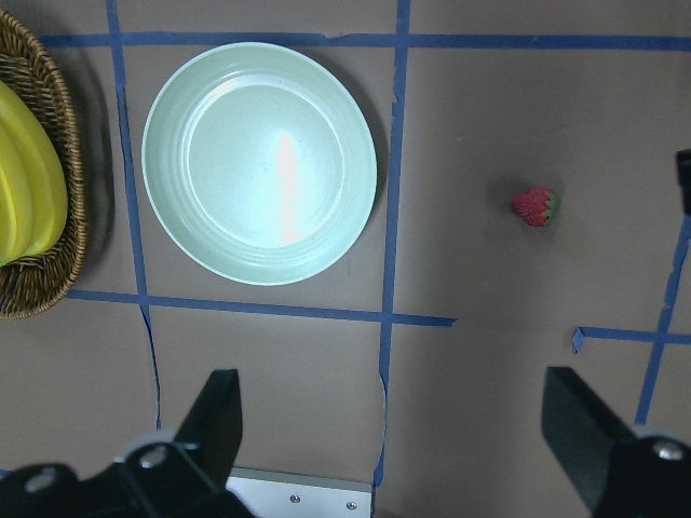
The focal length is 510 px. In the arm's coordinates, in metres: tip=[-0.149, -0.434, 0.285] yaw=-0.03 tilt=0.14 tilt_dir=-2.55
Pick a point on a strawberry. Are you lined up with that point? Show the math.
Strawberry: at (536, 205)
Going straight down, the gripper lands at: (411, 209)
Gap right in the image ≈ 0.097 m
Gap up in the image ≈ 0.008 m
Image right, in the arm's axes = (cos(yaw), sin(yaw)) = (cos(-0.03), sin(-0.03)) = (1.000, -0.030)
Image up, in the arm's axes = (-sin(yaw), cos(yaw)) = (0.030, 1.000)
Move = gap right × image right + gap up × image up = 0.097 × (1.000, -0.030) + 0.008 × (0.030, 1.000) = (0.097, 0.005) m
New position = tip + move = (-0.149, -0.434) + (0.097, 0.005) = (-0.052, -0.429) m
Distance to move = √(0.097² + 0.005²) = 0.097 m
Lined up (within 0.02 m)? 0.097 ≥ 0.02, so no
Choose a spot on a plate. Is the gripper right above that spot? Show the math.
Plate: at (260, 162)
Going straight down, the gripper lands at: (411, 209)
Gap right in the image ≈ -0.126 m
Gap up in the image ≈ 0.041 m
Image right, in the arm's axes = (cos(yaw), sin(yaw)) = (cos(-0.03), sin(-0.03)) = (1.000, -0.030)
Image up, in the arm's axes = (-sin(yaw), cos(yaw)) = (0.030, 1.000)
Move = gap right × image right + gap up × image up = -0.126 × (1.000, -0.030) + 0.041 × (0.030, 1.000) = (-0.125, 0.045) m
New position = tip + move = (-0.149, -0.434) + (-0.125, 0.045) = (-0.274, -0.389) m
Distance to move = √((-0.125)² + 0.045²) = 0.133 m
Lined up (within 0.02 m)? 0.133 ≥ 0.02, so no
